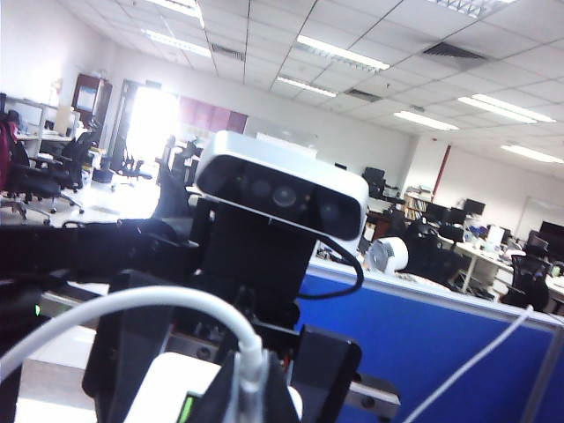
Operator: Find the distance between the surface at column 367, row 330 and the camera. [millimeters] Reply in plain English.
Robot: The depth of the surface at column 367, row 330 is 649 mm.
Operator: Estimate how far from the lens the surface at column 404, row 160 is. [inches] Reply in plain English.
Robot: The surface at column 404, row 160 sits 268.1 in from the camera.
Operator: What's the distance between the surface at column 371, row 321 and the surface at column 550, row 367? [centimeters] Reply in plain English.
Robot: The Euclidean distance from the surface at column 371, row 321 to the surface at column 550, row 367 measures 32.8 cm.
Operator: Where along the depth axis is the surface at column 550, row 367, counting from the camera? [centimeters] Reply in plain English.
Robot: Measured from the camera, the surface at column 550, row 367 is 68.3 cm away.
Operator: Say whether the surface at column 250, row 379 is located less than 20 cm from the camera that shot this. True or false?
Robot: True
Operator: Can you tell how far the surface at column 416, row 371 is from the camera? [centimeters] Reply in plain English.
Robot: The surface at column 416, row 371 is at a depth of 66.9 cm.
